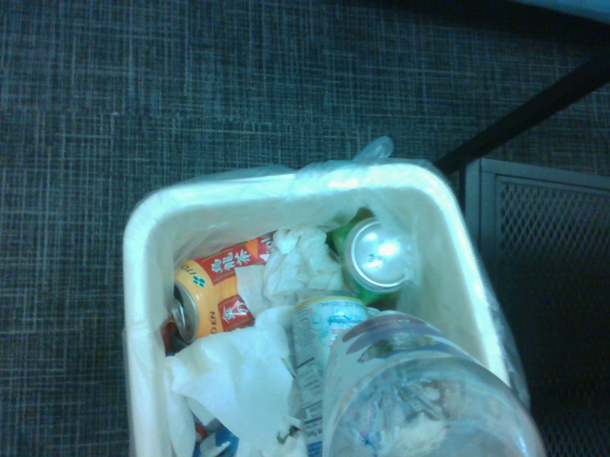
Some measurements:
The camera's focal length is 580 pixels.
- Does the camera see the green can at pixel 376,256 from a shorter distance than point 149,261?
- no
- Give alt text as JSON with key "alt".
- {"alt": "Top-down view of a lined white bin containing cans, crumpled paper and a plastic bottle on a dark floor"}
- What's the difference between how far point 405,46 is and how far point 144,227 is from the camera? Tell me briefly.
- Just about 23.3 cm.
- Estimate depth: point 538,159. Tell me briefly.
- The depth is 61.0 cm.
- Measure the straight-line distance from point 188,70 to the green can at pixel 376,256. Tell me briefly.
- Estimated: 24.3 cm.
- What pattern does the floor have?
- a woven, crosshatched pattern
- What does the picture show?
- A white bin with a clear liner, seen from above, holds drink cans, crumpled white paper and a clear plastic bottle.
